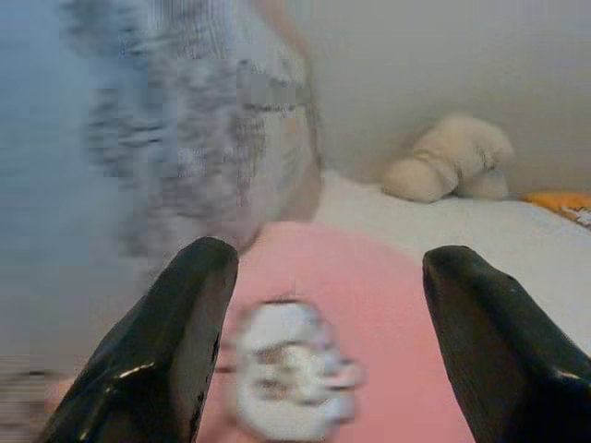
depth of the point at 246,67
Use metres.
About 0.417 metres from the camera.
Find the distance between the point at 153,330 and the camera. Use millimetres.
Roughly 63 millimetres from the viewpoint.
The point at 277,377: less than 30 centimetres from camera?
Yes
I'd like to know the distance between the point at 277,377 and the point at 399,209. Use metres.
Looks like 0.868 metres.
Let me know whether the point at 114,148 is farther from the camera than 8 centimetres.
Yes
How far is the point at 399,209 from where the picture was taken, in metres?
Somewhere near 1.010 metres.
